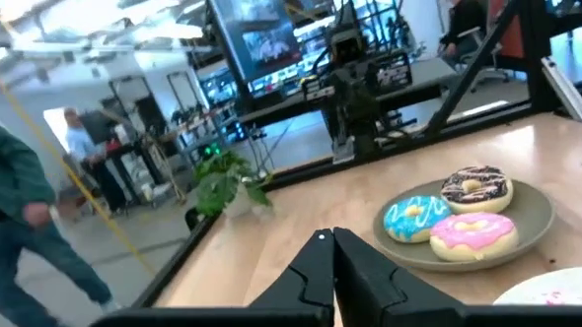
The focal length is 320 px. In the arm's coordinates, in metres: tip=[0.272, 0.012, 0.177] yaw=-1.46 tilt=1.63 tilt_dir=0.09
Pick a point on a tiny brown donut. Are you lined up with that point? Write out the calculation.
Tiny brown donut: pixel (477, 188)
Going straight down, the gripper lands: below the image
Offset right in the image ≈ 0.177 m
Offset up in the image ≈ 0.280 m
Image right, in the arm's axes = (cos(yaw), sin(yaw)) = (cos(-1.46), sin(-1.46)) = (0.111, -0.994)
Image up, in the arm's axes = (-sin(yaw), cos(yaw)) = (0.994, 0.111)
Move = offset right · image right + offset up · image up = 0.177 · (0.111, -0.994) + 0.280 · (0.994, 0.111) = (0.298, -0.145) m
Goal = tip + move = (0.272, 0.012) + (0.298, -0.145) = (0.570, -0.133) m
Length of the move = √(0.298² + (-0.145)²) = 0.331 m
Lined up (within 0.02 m)? 0.331 ≥ 0.02, so no
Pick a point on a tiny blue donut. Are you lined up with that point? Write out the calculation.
Tiny blue donut: pixel (418, 212)
Going straight down, the gripper lands: below the image
Offset right in the image ≈ 0.098 m
Offset up in the image ≈ 0.278 m
Image right, in the arm's axes = (cos(yaw), sin(yaw)) = (cos(-1.46), sin(-1.46)) = (0.111, -0.994)
Image up, in the arm's axes = (-sin(yaw), cos(yaw)) = (0.994, 0.111)
Move = offset right · image right + offset up · image up = 0.098 · (0.111, -0.994) + 0.278 · (0.994, 0.111) = (0.287, -0.067) m
Goal = tip + move = (0.272, 0.012) + (0.287, -0.067) = (0.559, -0.055) m
Length of the move = √(0.287² + (-0.067)²) = 0.295 m
Lined up (within 0.02 m)? 0.295 ≥ 0.02, so no
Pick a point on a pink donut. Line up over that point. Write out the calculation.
Pink donut: pixel (472, 236)
Going straight down, the gripper lands: below the image
Offset right in the image ≈ 0.121 m
Offset up in the image ≈ 0.187 m
Image right, in the arm's axes = (cos(yaw), sin(yaw)) = (cos(-1.46), sin(-1.46)) = (0.111, -0.994)
Image up, in the arm's axes = (-sin(yaw), cos(yaw)) = (0.994, 0.111)
Move = offset right · image right + offset up · image up = 0.121 · (0.111, -0.994) + 0.187 · (0.994, 0.111) = (0.199, -0.100) m
Goal = tip + move = (0.272, 0.012) + (0.199, -0.100) = (0.471, -0.088) m
Length of the move = √(0.199² + (-0.100)²) = 0.223 m
Lined up before moving (within 0.02 m)? 0.223 ≥ 0.02, so no
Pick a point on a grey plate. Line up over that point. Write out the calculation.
Grey plate: pixel (530, 210)
Going straight down, the gripper lands: below the image
Offset right in the image ≈ 0.208 m
Offset up in the image ≈ 0.233 m
Image right, in the arm's axes = (cos(yaw), sin(yaw)) = (cos(-1.46), sin(-1.46)) = (0.111, -0.994)
Image up, in the arm's axes = (-sin(yaw), cos(yaw)) = (0.994, 0.111)
Move = offset right · image right + offset up · image up = 0.208 · (0.111, -0.994) + 0.233 · (0.994, 0.111) = (0.255, -0.181) m
Goal = tip + move = (0.272, 0.012) + (0.255, -0.181) = (0.527, -0.169) m
Length of the move = √(0.255² + (-0.181)²) = 0.313 m
Lined up before moving (within 0.02 m)? 0.313 ≥ 0.02, so no
